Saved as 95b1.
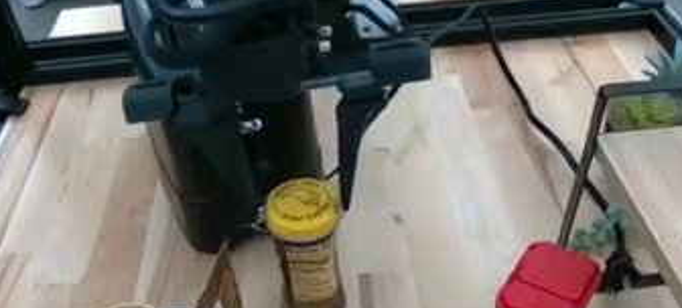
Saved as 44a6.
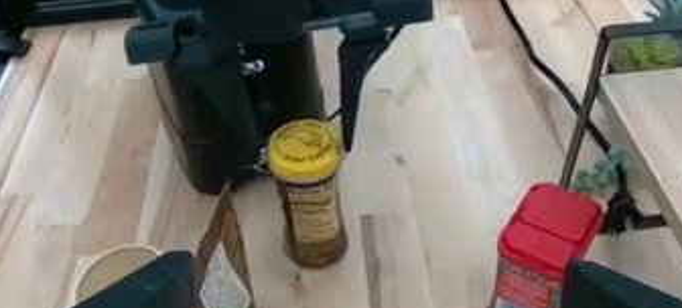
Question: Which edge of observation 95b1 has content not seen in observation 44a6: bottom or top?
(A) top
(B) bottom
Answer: A

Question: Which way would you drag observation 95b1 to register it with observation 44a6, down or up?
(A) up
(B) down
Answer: A

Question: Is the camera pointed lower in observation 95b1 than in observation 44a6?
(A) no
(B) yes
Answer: A

